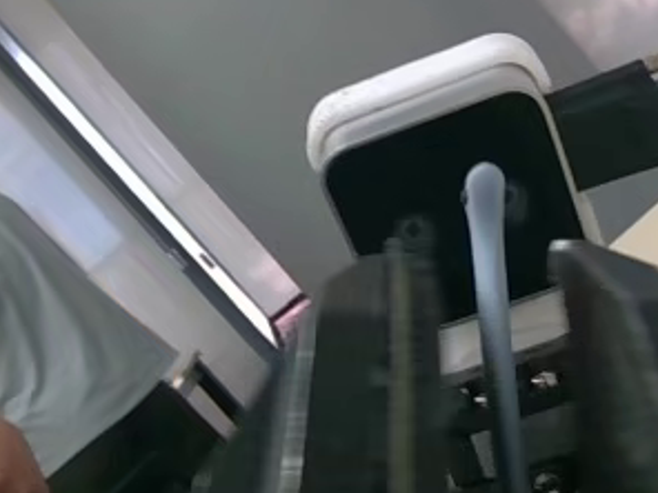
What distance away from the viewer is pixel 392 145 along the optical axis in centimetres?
15.2

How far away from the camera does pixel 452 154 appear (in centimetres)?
15.2

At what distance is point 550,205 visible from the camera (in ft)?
0.546

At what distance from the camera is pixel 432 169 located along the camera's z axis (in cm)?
15.3
